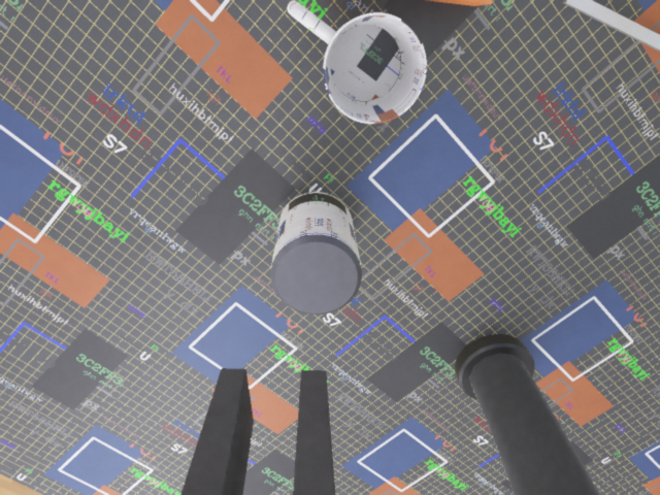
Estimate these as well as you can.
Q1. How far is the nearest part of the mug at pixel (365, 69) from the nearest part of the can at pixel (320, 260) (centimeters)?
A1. 8.4

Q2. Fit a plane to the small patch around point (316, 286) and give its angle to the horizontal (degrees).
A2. 0

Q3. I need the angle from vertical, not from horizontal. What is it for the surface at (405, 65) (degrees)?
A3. 9

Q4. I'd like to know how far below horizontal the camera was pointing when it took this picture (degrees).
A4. 64

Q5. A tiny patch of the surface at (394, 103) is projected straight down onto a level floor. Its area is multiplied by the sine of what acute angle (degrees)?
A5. 4

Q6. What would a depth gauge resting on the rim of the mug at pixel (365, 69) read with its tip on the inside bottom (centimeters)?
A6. 6.7

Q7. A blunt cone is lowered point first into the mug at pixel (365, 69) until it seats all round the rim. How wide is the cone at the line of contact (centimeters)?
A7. 7.3

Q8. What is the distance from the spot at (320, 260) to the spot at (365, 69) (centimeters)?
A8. 17.3

